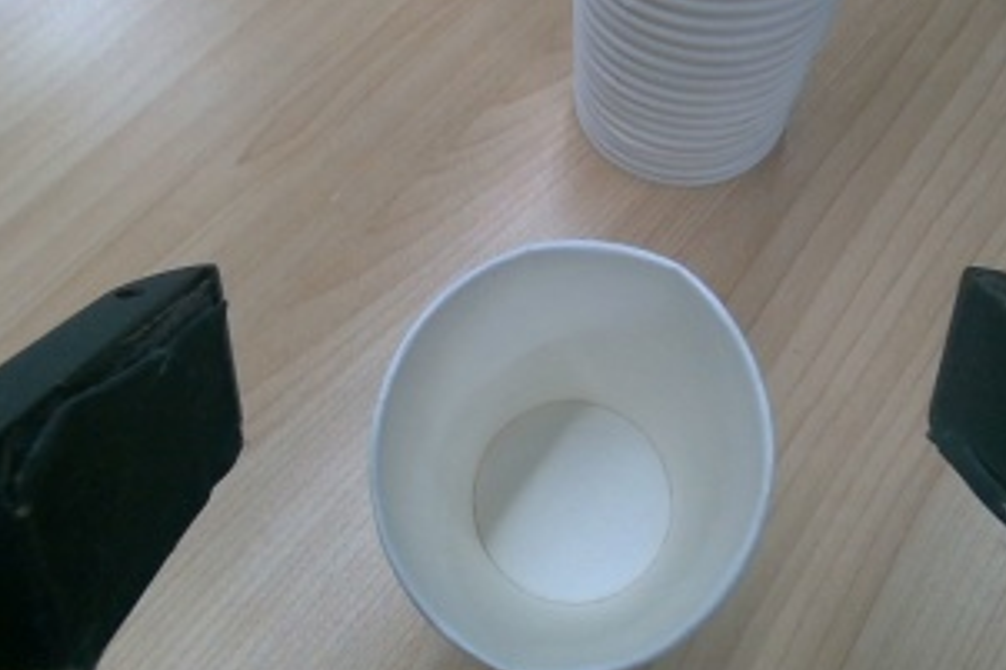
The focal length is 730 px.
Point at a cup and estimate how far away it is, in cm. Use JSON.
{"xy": [571, 468], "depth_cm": 20.1}
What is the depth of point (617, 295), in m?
0.15
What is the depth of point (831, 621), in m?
0.18
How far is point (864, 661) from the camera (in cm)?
17.9
